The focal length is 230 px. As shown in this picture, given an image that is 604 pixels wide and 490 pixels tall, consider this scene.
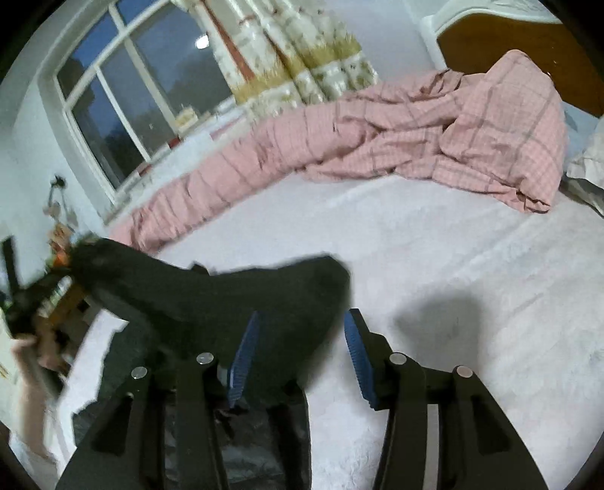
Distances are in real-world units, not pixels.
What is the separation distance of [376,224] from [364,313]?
168 millimetres

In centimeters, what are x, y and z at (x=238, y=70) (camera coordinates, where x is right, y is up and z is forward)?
(-26.3, 76.0, 70.6)

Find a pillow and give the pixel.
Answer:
(587, 166)

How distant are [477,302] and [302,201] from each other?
1.495 ft

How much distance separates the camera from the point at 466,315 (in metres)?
0.19

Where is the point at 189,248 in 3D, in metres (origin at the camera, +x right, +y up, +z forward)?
(-0.379, 0.019, 0.722)

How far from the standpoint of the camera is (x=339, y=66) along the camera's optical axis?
71.0 cm

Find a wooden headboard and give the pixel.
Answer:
[502,45]

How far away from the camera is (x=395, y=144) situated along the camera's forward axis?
42.0cm

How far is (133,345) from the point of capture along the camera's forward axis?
397mm

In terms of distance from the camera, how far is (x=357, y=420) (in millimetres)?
167

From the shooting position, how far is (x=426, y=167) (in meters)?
0.38

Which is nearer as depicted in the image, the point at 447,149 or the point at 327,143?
the point at 447,149

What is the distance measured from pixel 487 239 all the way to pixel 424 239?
0.09 m

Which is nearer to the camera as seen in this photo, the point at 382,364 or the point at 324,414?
the point at 382,364

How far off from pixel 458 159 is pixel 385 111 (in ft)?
0.72

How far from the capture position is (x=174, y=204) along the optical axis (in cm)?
82.3

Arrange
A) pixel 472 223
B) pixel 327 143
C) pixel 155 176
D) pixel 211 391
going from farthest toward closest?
1. pixel 155 176
2. pixel 327 143
3. pixel 472 223
4. pixel 211 391

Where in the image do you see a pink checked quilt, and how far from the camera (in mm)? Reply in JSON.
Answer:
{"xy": [377, 139], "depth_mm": 467}

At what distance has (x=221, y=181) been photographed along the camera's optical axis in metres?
0.78
